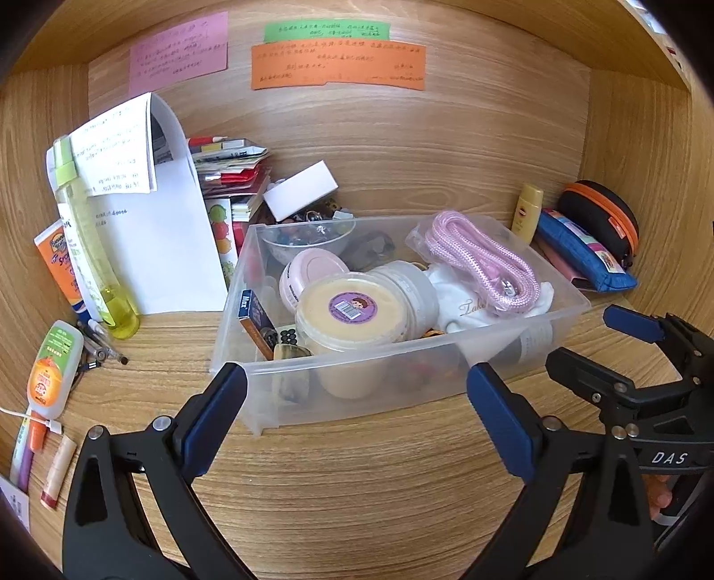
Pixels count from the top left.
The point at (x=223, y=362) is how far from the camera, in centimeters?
Approximately 11.6 centimeters

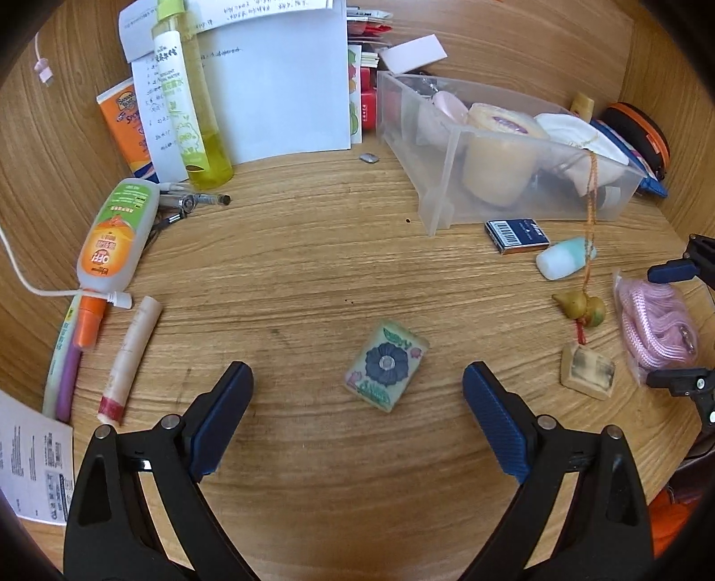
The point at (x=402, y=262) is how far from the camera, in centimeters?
Approximately 16.2 centimeters

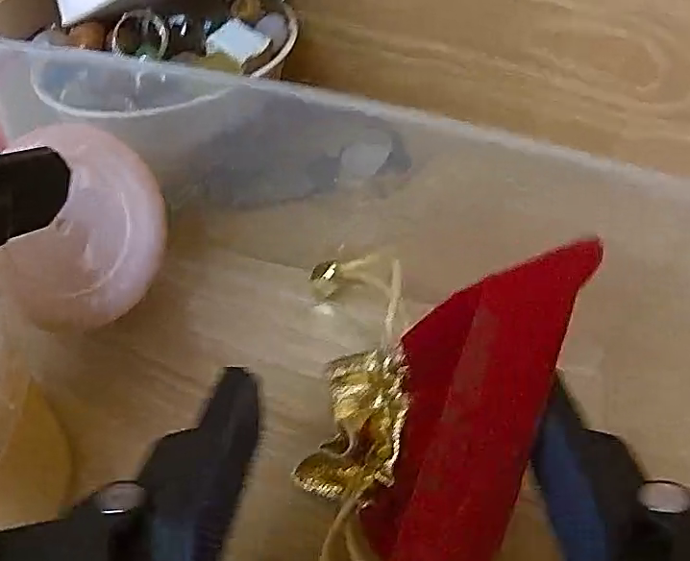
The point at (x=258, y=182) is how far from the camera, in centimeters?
Approximately 18.4 centimeters

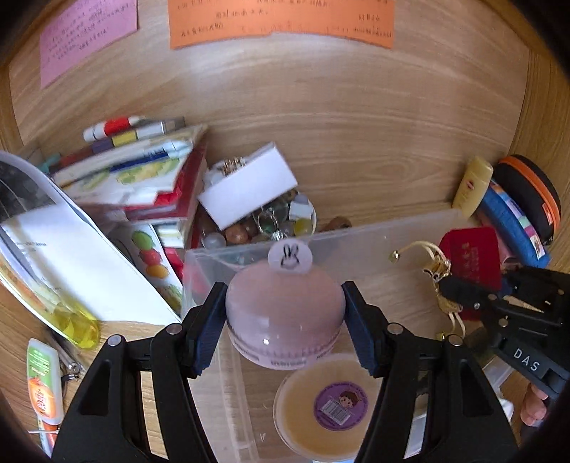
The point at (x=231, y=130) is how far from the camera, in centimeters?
Approximately 19.1 centimeters

